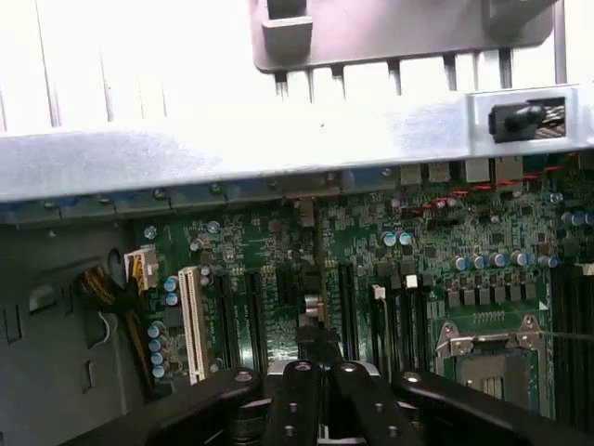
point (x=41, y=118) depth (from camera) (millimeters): 255
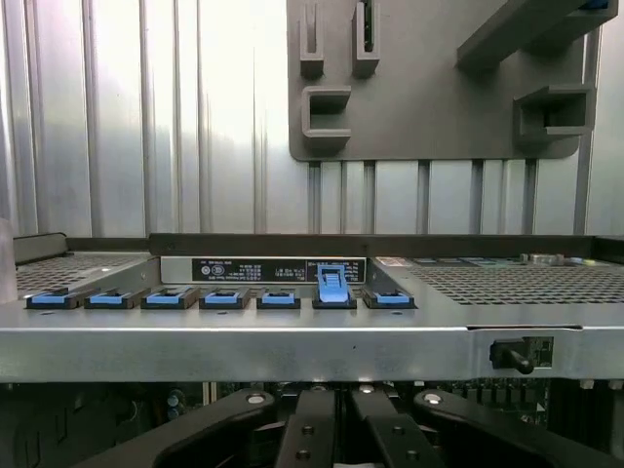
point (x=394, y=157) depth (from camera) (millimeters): 277
